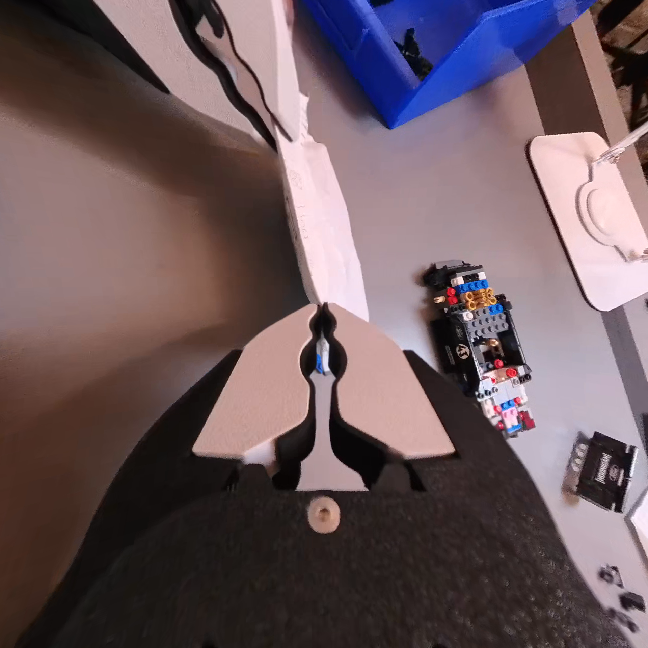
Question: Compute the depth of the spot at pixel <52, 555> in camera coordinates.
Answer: 14.6cm

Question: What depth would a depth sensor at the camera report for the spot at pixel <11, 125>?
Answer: 17.2cm

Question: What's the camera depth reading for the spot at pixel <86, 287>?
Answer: 17.1cm

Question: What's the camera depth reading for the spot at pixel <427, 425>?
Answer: 7.0cm

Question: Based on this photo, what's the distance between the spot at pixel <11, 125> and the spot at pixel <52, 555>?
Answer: 25.7cm

